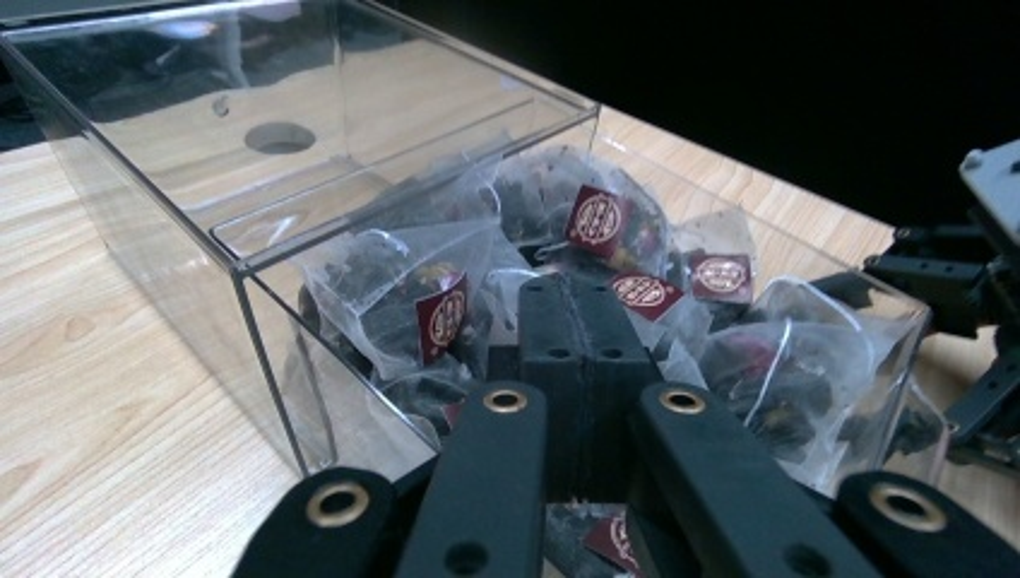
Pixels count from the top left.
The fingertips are 11.9 centimeters off the tabletop.
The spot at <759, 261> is 8.9 centimeters above the tabletop.
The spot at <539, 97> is 10.9 centimeters above the tabletop.
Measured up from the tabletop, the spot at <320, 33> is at 8.8 centimeters.
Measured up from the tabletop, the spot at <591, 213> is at 10.1 centimeters.
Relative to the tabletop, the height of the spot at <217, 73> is 7.8 centimeters.
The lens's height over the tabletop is 20.1 centimeters.
